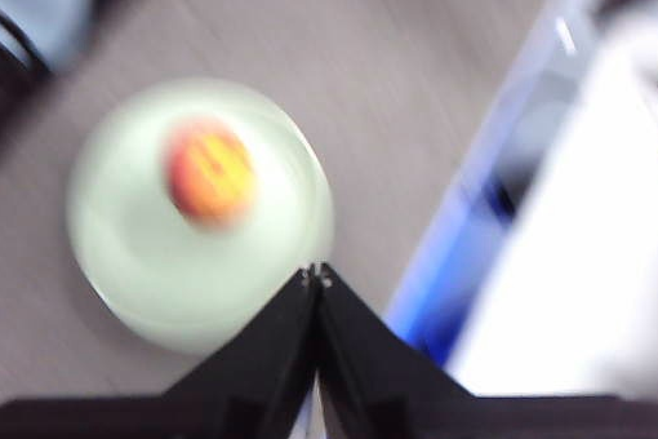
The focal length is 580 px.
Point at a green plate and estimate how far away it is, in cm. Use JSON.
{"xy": [183, 283], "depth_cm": 47.1}
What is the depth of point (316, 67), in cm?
55.1
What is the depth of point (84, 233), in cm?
46.6
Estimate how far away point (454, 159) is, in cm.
50.8
